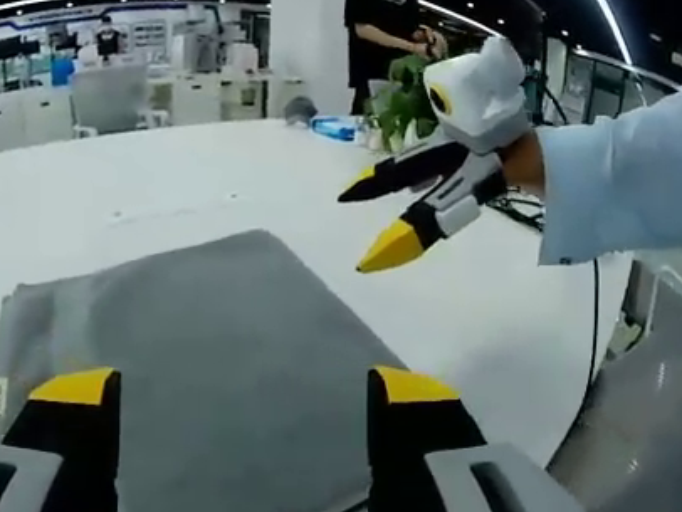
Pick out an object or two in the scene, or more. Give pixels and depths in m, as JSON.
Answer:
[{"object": "white table", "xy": [36, 207], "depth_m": 0.446}, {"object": "gray towel", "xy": [178, 391], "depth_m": 0.249}]

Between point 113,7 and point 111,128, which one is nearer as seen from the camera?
point 111,128

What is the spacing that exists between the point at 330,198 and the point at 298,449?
0.471 m

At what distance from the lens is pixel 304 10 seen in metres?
2.952

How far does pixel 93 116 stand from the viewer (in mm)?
1822

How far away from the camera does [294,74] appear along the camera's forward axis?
10.850 ft

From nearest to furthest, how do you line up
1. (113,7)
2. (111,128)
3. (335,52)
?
(111,128) < (335,52) < (113,7)

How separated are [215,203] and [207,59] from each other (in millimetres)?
3206

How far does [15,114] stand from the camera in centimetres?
157.3

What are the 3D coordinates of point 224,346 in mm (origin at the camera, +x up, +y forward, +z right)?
(-84, 303, -102)

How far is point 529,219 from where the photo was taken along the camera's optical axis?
26.31 inches

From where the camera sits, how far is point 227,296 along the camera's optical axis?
36.2cm

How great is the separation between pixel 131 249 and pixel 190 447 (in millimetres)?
297

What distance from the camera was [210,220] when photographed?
19.87 inches

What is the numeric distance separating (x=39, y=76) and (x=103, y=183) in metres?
5.392

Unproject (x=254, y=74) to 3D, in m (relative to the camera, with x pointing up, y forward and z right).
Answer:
(1.612, 2.807, -0.721)

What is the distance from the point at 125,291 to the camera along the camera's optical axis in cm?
32.6

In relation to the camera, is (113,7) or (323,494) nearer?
(323,494)
